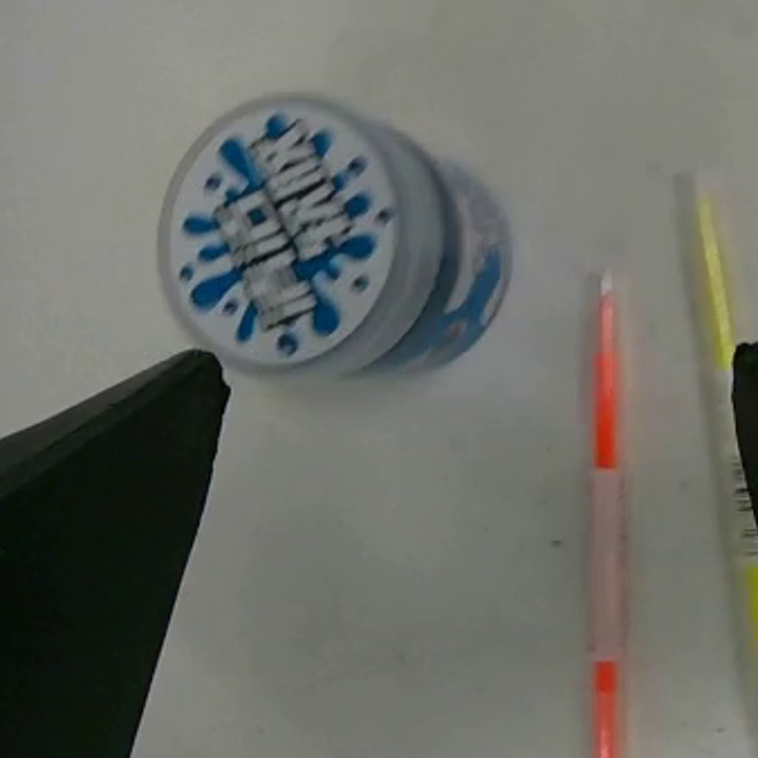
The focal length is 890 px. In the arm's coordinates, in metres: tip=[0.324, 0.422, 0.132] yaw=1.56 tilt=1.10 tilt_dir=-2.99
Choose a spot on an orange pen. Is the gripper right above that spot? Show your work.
Orange pen: pixel (608, 523)
Spot straight below the gripper: (597, 388)
Offset right in the picture ~ 0.001 m
Offset up in the picture ~ -0.034 m
Picture right, in the arm's axes = (cos(yaw), sin(yaw)) = (cos(1.56), sin(1.56)) = (0.011, 1.000)
Picture up, in the arm's axes = (-sin(yaw), cos(yaw)) = (-1.000, 0.011)
Move = offset right * picture right + offset up * picture up = 0.001 * (0.011, 1.000) + (-0.034) * (-1.000, 0.011) = (0.034, 0.001) m
New position = tip + move = (0.324, 0.422) + (0.034, 0.001) = (0.358, 0.423) m
Length of the move = sqrt(0.034**2 + 0.001**2) = 0.034 m
Lined up (within 0.02 m)? 0.034 >= 0.02, so no
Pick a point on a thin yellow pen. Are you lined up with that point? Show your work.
Thin yellow pen: pixel (714, 294)
Spot straight below the gripper: (597, 388)
Offset right in the picture ~ 0.032 m
Offset up in the picture ~ 0.023 m
Picture right, in the arm's axes = (cos(yaw), sin(yaw)) = (cos(1.56), sin(1.56)) = (0.011, 1.000)
Picture up, in the arm's axes = (-sin(yaw), cos(yaw)) = (-1.000, 0.011)
Move = offset right * picture right + offset up * picture up = 0.032 * (0.011, 1.000) + 0.023 * (-1.000, 0.011) = (-0.023, 0.032) m
New position = tip + move = (0.324, 0.422) + (-0.023, 0.032) = (0.301, 0.454) m
Length of the move = sqrt((-0.023)**2 + 0.032**2) = 0.039 m
Lined up (within 0.02 m)? 0.039 >= 0.02, so no
